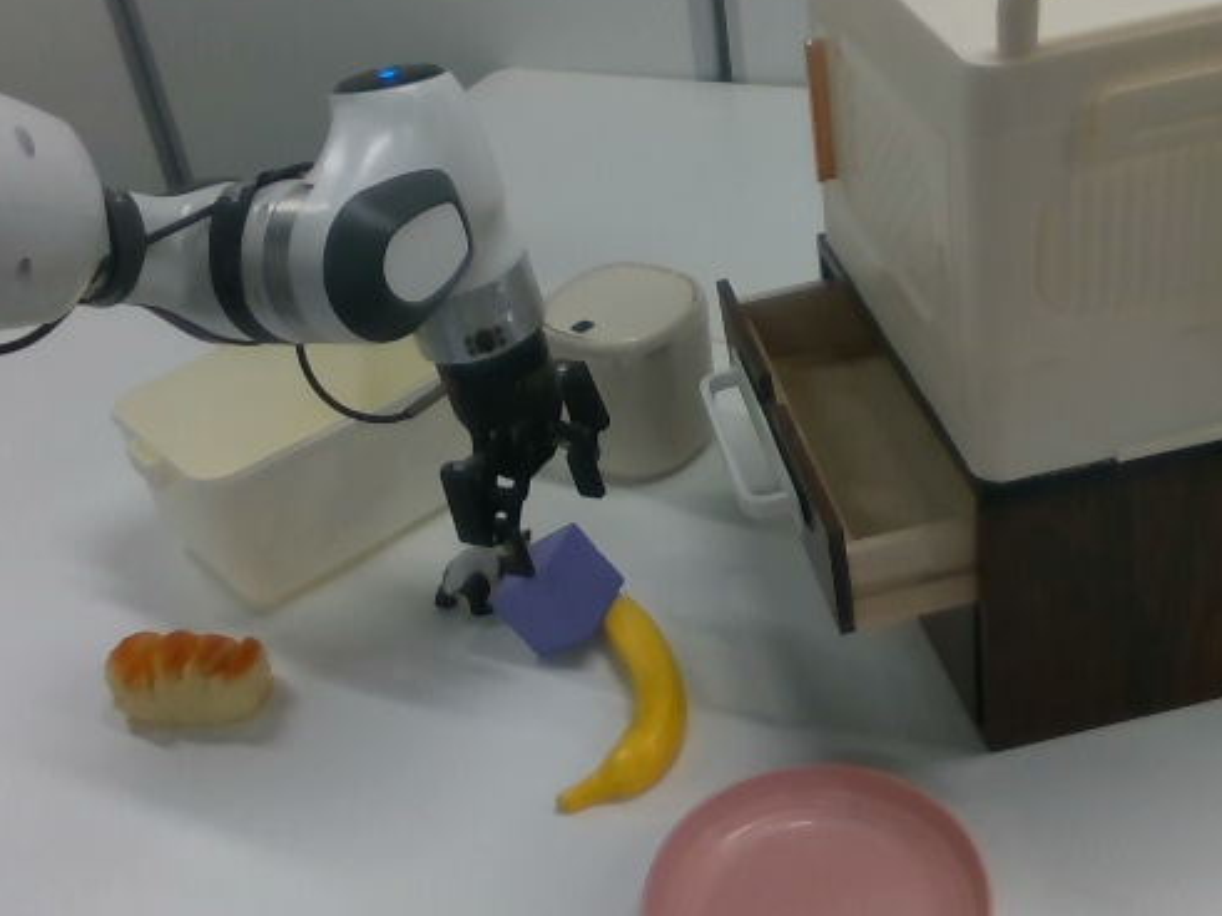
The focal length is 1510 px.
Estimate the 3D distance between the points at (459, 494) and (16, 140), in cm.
40.7
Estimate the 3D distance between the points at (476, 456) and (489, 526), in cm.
4.6
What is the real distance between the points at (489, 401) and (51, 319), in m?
0.33
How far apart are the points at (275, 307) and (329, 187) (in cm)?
7.4
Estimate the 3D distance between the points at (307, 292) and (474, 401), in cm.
17.2
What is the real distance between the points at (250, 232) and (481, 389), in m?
0.19
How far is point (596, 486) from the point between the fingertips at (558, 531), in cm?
4.5
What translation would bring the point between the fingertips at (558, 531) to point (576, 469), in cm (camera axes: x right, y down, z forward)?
1.1, -4.3, 2.1
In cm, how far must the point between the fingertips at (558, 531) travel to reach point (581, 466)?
5.0
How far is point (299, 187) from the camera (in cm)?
84.7
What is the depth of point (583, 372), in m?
1.06
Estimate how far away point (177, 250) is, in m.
0.86
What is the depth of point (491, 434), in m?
0.98
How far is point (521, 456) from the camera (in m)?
1.00
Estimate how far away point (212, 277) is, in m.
0.86
